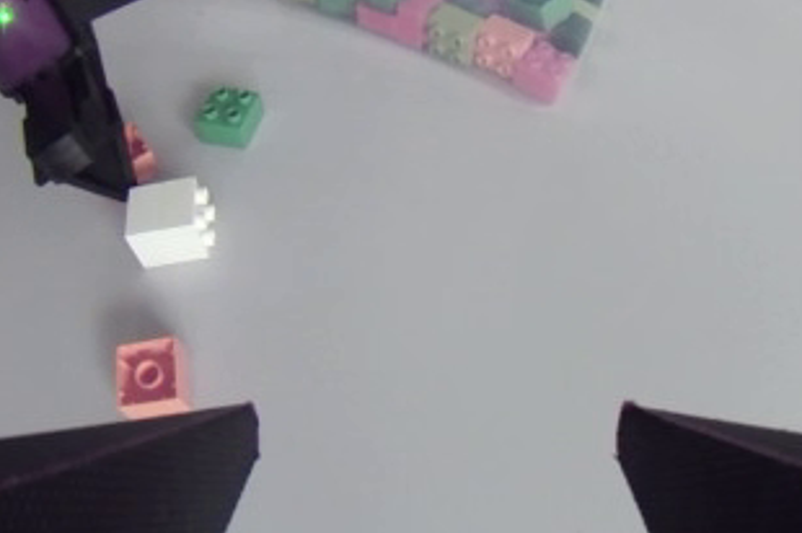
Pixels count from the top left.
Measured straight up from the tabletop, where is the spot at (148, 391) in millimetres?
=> Measured up from the tabletop, the spot at (148, 391) is at 20 millimeters.
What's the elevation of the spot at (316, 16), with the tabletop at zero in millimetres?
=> Relative to the tabletop, the height of the spot at (316, 16) is 0 millimeters.
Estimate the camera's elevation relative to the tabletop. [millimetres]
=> The camera is 265 millimeters above the tabletop.
